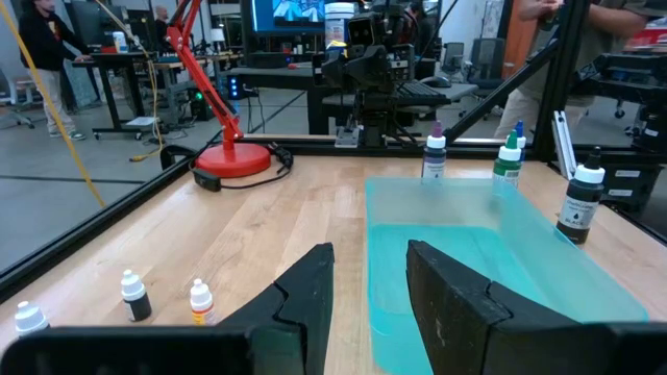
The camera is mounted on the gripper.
the spot at 636,193 z-depth: 712 millimeters
the spot at 16,74 compared to the spot at 124,73, nearer: the spot at 124,73
line length the spot at 304,331 to the spot at 13,222: 3042 millimeters
depth of the spot at 13,222: 2216 millimeters
range the spot at 636,193 to the spot at 132,254: 939 millimeters
